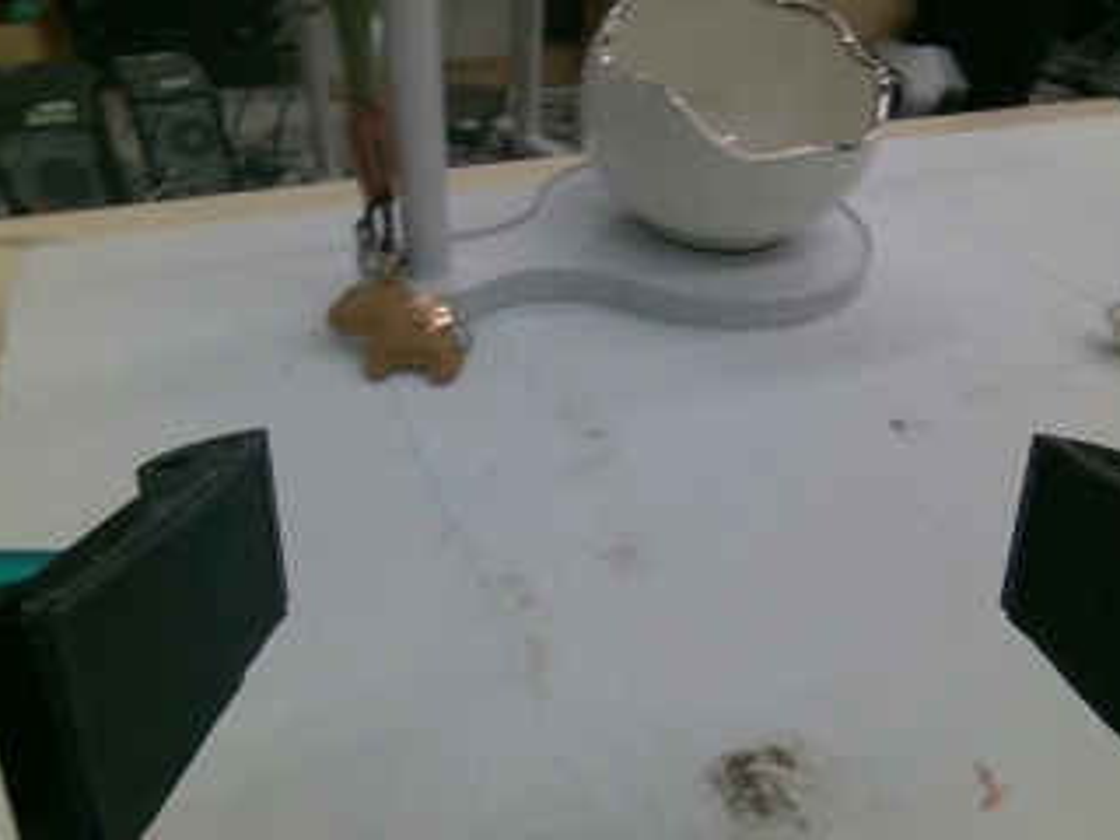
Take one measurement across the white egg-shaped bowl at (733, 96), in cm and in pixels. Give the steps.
Real size ≈ 12.8 cm
Edges: (582, 126), (880, 126)
Size in pixels = 880 − 582 = 298 px
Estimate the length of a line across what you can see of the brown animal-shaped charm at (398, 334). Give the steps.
Real size ≈ 3.7 cm
Edges: (365, 361), (440, 303)
Size in pixels = √((440 − 365)² + (361 − 303)²) = 95 px
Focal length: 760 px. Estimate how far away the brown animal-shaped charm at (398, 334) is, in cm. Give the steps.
Distance = focal length × real size ÷ size in pixels = 760 × 3.7 ÷ 95 = 29.6 cm
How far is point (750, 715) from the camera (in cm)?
19.1
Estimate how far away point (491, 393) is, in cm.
28.4
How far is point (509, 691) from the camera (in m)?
0.193
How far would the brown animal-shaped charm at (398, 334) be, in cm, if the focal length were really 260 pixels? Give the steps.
Distance = focal length × real size ÷ size in pixels = 260 × 3.7 ÷ 95 = 10.1 cm
